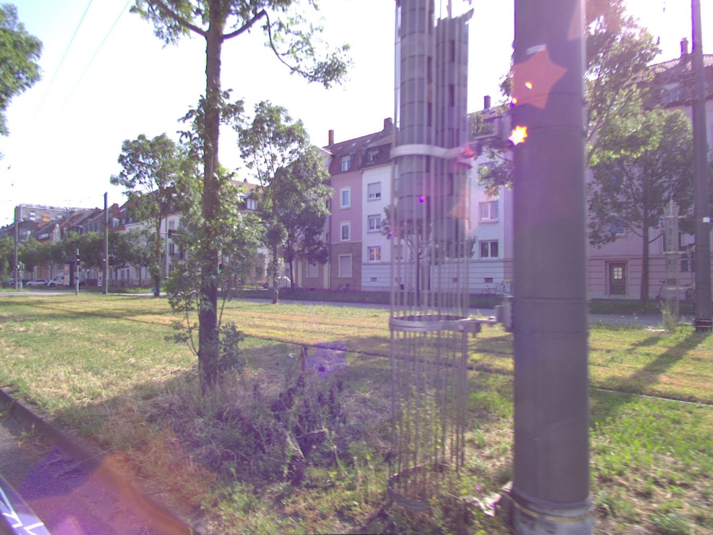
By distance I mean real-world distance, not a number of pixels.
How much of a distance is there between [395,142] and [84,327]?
1181cm

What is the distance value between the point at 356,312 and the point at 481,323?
5.32 metres

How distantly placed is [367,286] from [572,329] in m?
33.2

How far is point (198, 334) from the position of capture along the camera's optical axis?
32.8 ft

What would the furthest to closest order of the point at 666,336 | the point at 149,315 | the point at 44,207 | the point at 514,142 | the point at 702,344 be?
the point at 44,207, the point at 149,315, the point at 666,336, the point at 702,344, the point at 514,142

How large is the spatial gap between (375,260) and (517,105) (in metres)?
41.8

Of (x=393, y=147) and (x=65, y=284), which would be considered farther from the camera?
(x=65, y=284)

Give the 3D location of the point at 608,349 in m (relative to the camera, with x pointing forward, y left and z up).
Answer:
(8.03, -4.51, -1.42)

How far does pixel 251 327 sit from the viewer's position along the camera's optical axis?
11.4 m

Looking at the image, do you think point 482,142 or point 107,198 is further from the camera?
point 107,198

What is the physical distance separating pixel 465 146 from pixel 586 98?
56 cm

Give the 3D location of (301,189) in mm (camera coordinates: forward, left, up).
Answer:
(20981, 2573, 3602)

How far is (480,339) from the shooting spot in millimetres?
9027

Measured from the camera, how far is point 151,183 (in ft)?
95.7

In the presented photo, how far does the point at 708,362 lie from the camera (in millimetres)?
6637

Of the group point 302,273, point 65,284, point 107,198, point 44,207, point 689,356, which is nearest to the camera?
point 689,356

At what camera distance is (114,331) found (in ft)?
34.7

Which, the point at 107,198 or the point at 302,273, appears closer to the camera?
the point at 107,198

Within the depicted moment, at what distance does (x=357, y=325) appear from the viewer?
39.3 feet

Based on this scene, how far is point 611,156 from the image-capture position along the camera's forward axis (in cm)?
1413

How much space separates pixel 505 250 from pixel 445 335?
27453 millimetres

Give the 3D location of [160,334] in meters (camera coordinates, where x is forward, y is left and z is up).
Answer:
(9.88, 4.37, -1.45)

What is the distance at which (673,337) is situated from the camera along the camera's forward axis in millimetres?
9523
